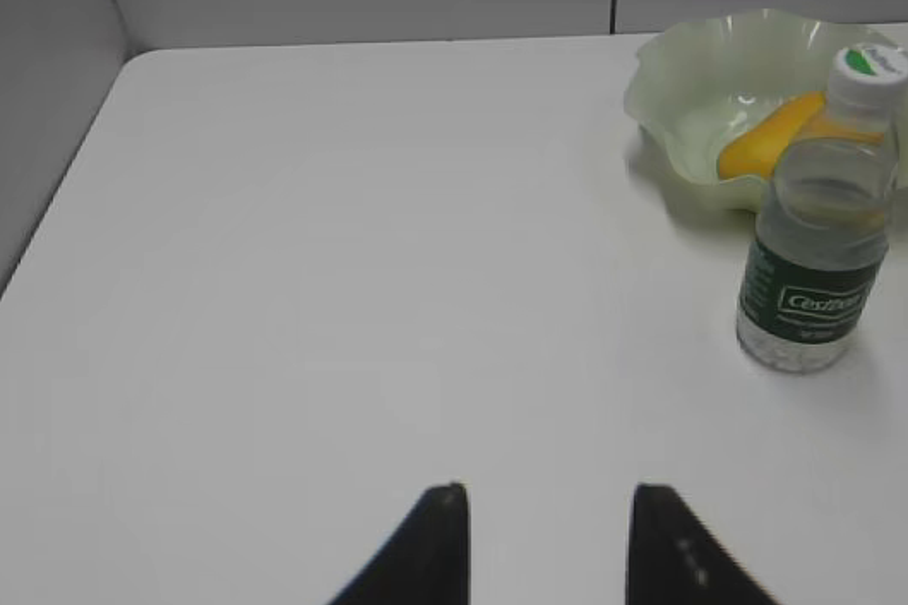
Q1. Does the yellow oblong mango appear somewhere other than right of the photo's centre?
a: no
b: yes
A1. a

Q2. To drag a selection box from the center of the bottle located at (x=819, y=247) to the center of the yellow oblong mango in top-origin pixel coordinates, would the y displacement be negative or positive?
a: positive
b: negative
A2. b

